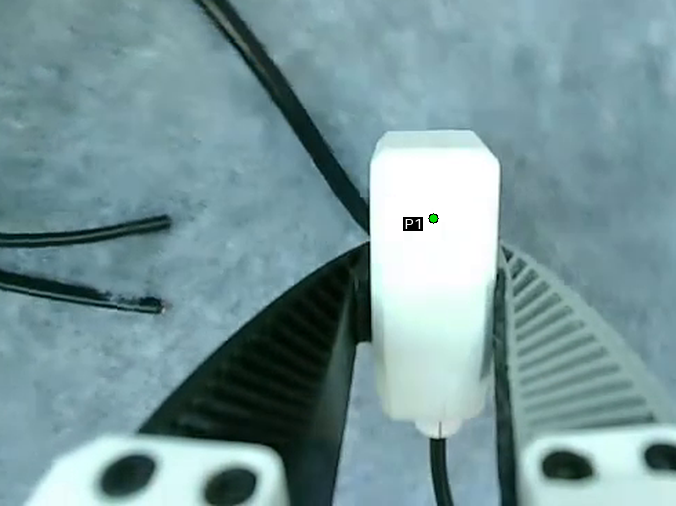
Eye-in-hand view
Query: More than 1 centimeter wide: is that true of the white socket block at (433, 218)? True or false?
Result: True.
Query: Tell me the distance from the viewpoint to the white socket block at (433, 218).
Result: The white socket block at (433, 218) sits about 10.2 centimeters away.
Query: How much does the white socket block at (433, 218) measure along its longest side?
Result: Roughly 5.8 centimeters at its longest.
